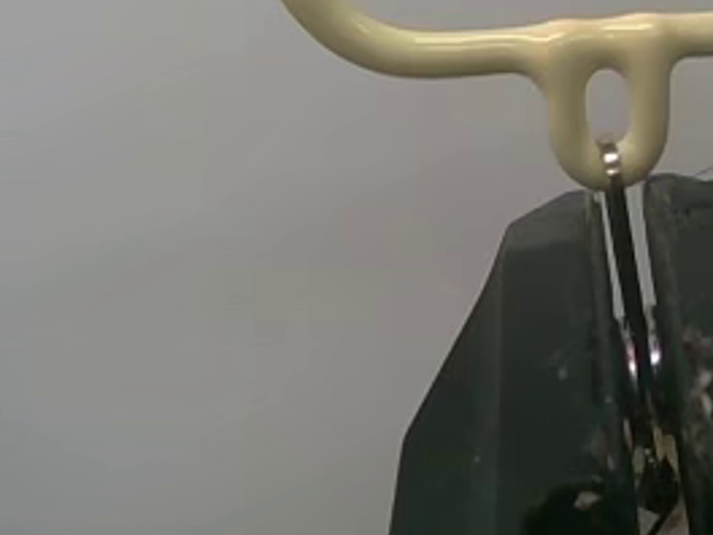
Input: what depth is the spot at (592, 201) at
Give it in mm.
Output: about 95 mm
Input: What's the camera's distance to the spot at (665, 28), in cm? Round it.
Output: about 11 cm
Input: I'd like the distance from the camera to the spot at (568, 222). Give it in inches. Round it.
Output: about 4 in
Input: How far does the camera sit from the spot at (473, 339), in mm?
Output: about 80 mm
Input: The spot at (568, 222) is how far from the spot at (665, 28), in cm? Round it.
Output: about 4 cm
